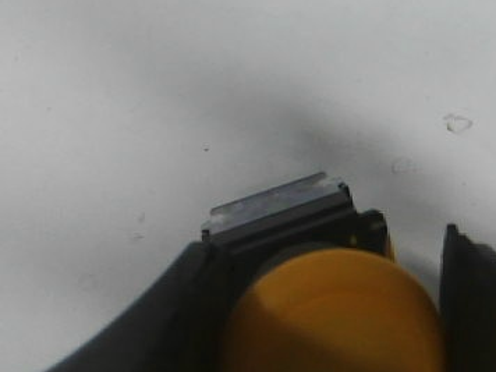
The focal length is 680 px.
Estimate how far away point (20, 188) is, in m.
0.207
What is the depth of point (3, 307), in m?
0.209
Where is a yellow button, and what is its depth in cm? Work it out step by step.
Location: (332, 357)
Endpoints: (222, 365), (442, 365)
Apparent size = 442 - 222 = 220 px
Real size ≈ 3.5 cm
Depth = focal length · real size / apparent size = 680 · 3.5 / 220 = 10.8 cm
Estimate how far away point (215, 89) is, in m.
0.212
